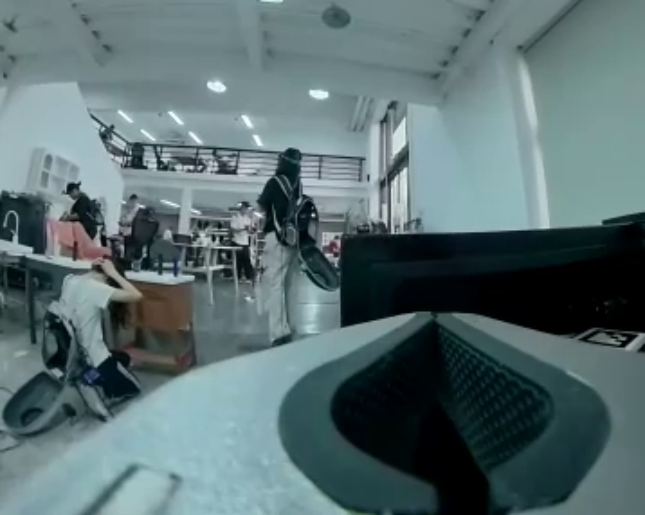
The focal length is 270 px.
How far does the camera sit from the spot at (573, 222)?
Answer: The spot at (573, 222) lies at roughly 3.7 feet from the camera.
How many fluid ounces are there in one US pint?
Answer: There are 16 US fluid ounces in one US pint.
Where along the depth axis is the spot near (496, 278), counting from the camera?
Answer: In camera coordinates, the spot near (496, 278) has a depth of 0.6 feet.
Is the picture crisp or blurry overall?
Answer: Blurry
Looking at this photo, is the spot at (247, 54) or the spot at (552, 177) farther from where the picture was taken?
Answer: Of the spot at (247, 54) and the spot at (552, 177), the one sitting further away is the spot at (247, 54).
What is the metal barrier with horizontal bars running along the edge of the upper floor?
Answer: Railing
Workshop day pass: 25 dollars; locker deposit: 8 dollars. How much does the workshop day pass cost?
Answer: 25 dollars
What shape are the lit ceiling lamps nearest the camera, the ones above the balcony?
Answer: They look round.
